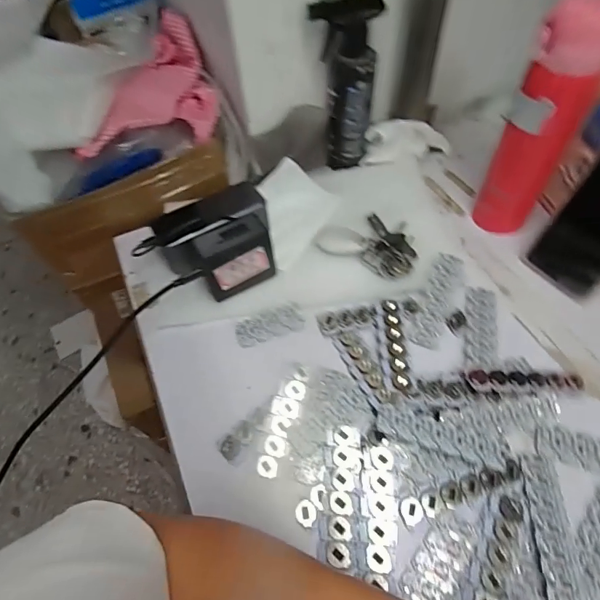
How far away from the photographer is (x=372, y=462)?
0.341 meters

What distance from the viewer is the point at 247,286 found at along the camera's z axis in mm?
457

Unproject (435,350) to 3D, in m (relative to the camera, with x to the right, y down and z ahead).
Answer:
(0.138, 0.052, 0.416)

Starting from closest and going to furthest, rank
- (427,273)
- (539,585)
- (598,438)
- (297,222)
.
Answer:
(539,585), (598,438), (427,273), (297,222)

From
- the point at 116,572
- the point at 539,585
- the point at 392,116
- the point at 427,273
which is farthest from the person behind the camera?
the point at 392,116

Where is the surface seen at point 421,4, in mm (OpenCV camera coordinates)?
(132, -320, 455)

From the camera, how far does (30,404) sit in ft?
4.097

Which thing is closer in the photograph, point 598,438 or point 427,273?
point 598,438

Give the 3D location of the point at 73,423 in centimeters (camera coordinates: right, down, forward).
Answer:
(-67.6, 37.1, 120.1)

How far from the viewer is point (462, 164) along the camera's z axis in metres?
0.604

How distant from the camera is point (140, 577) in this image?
227 mm

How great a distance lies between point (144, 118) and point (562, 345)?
558mm

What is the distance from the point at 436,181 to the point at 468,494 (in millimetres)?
403

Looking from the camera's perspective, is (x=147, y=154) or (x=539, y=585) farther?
(x=147, y=154)

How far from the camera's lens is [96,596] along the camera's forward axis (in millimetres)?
207

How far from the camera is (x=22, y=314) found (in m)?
1.454

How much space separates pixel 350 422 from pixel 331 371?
56mm

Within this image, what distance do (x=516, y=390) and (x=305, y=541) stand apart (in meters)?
0.229

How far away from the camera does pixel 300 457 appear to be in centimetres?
35.5

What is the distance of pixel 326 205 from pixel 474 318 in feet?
0.752

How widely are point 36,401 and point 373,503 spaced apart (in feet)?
4.227

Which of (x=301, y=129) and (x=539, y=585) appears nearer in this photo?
(x=539, y=585)

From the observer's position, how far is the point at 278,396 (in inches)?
15.38
